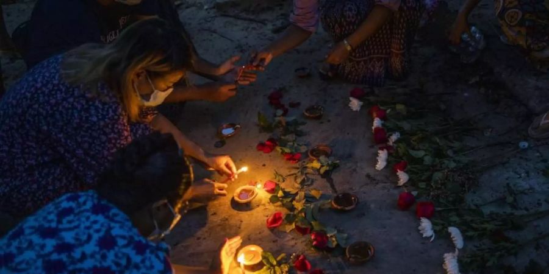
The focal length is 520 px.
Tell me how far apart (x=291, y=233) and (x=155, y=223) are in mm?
1546

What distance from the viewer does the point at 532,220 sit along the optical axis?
10.3 ft

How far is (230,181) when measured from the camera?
3.97 metres

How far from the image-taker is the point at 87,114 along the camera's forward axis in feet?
8.20

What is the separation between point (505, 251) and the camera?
295 centimetres

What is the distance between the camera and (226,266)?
286 centimetres

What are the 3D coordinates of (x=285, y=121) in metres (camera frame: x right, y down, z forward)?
(0.09, -0.13, 4.39)

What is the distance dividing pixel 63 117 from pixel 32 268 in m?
0.90

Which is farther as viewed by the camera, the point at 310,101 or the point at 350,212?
the point at 310,101

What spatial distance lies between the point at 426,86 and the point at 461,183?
1.33m

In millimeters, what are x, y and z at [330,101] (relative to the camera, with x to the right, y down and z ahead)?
(495, -311, 4613)

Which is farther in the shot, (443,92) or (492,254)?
(443,92)

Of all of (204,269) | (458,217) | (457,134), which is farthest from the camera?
(457,134)

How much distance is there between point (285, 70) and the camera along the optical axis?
5.17m

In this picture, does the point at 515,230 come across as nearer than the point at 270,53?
Yes

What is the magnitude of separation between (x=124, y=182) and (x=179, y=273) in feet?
2.93

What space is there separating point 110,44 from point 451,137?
2.60 meters

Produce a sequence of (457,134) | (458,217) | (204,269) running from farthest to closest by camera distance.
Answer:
(457,134)
(458,217)
(204,269)

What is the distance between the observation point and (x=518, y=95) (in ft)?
13.8

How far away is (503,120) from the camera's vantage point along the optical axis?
4074mm

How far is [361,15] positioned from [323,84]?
79 centimetres

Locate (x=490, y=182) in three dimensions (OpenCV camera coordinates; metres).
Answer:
(1.46, 0.31, 3.51)

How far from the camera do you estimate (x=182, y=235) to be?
3.55m
